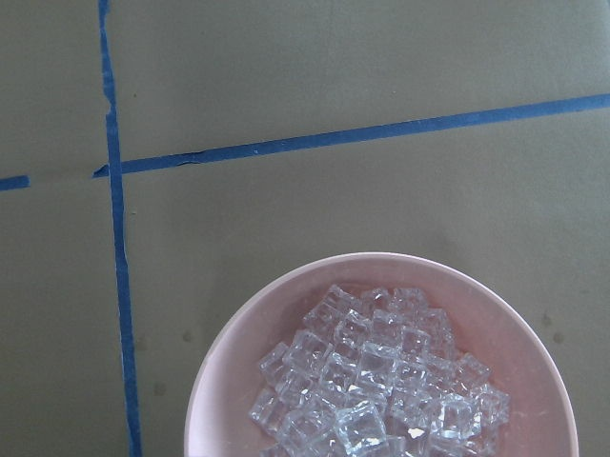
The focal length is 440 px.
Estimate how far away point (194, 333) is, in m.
0.34
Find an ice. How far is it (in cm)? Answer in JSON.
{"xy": [358, 427], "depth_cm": 27.8}
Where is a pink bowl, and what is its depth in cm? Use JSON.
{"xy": [490, 328], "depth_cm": 25.9}
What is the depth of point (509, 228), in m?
0.33
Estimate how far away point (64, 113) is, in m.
0.36
